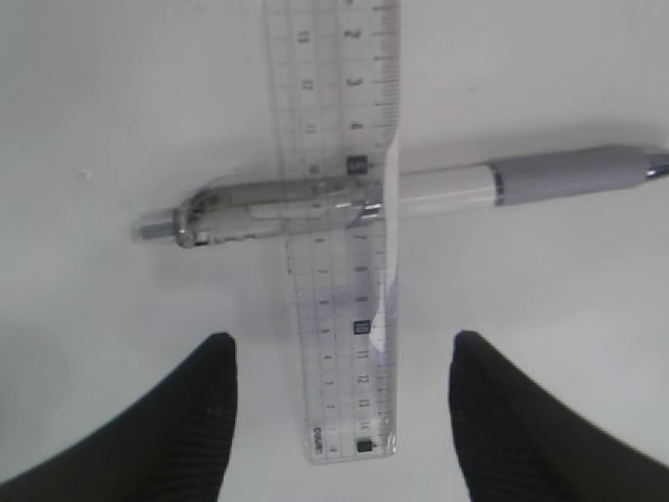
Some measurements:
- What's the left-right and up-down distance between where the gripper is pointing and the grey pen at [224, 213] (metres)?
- Left by 0.030 m, up by 0.032 m
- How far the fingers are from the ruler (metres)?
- About 0.075 m
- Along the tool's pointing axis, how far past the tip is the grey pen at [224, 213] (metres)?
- About 0.020 m
